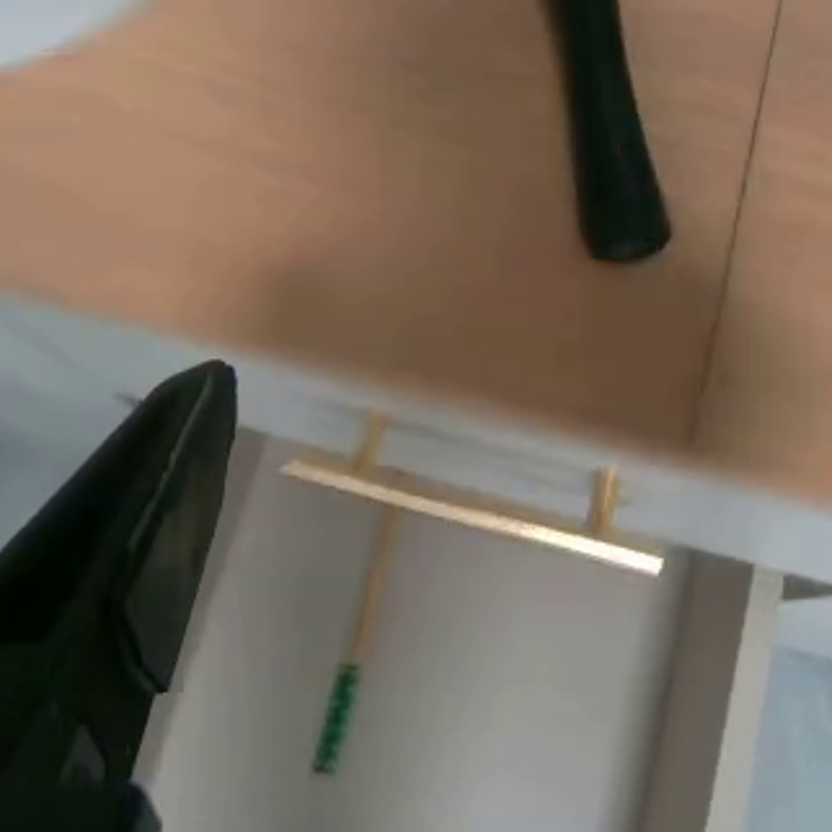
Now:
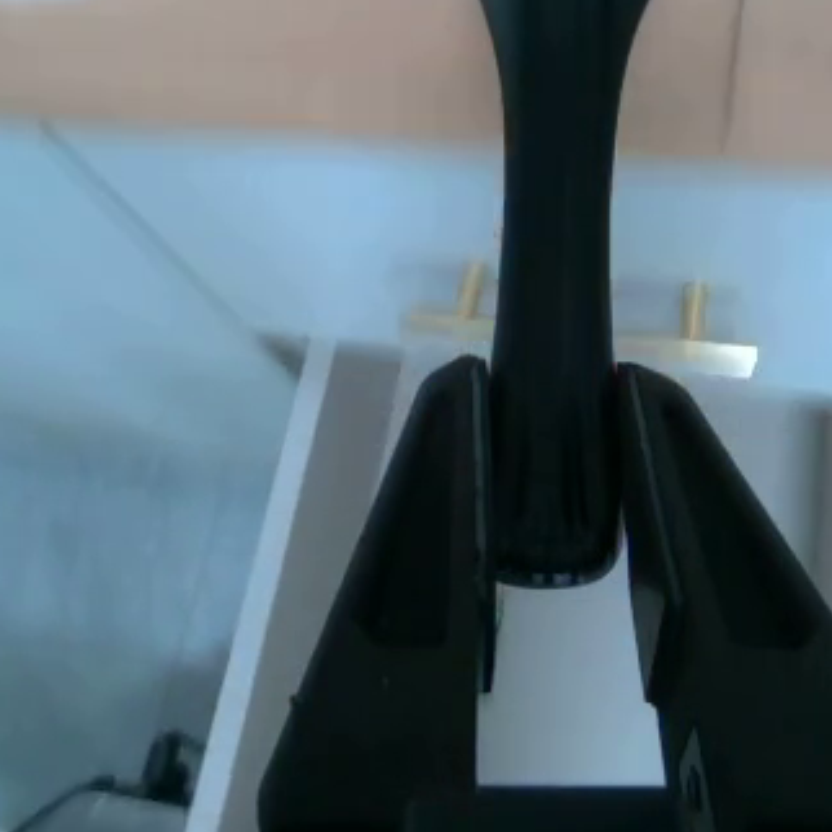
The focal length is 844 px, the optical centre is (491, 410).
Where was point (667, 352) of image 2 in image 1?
[571, 535]
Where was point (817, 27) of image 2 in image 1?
[800, 334]
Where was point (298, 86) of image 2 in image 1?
[192, 289]
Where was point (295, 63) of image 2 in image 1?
[192, 257]
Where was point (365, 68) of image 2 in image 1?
[278, 282]
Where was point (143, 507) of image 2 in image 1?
out of view
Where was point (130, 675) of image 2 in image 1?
out of view
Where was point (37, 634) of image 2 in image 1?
out of view
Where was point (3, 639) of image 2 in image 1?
out of view
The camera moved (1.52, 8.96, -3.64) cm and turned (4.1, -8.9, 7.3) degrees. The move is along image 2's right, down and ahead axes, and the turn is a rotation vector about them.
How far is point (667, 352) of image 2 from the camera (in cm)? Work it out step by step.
Match in image 1: (571, 535)
Lens distortion: small
With the camera's turn undone = (571, 535) rotated by (-4.1, 8.9, -7.3) degrees = (728, 582)
Shift in y = 582 - 352 = 230 px
Pixels from centre = 582 - 410 = 172 px
Depth = (focal length · move down - pixels from centre · move ahead) / shift = (844 · 8.96 - 172 · (-3.64)) / 230 = (7562.24 - (-626.08)) / 230 = 8188.32 / 230 = 35.6 cm
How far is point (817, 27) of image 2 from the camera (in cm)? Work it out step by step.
Match in image 1: (800, 334)
Lens distortion: small
With the camera's turn undone = (800, 334) rotated by (-4.1, 8.9, -7.3) degrees = (947, 341)
Shift in y = 341 - 27 = 314 px
Pixels from centre = 341 - 410 = -69 px
Depth = (focal length · move down - pixels from centre · move ahead) / shift = (844 · 8.96 - (-69) · (-3.64)) / 314 = (7562.24 - 251.16) / 314 = 7311.08 / 314 = 23.3 cm
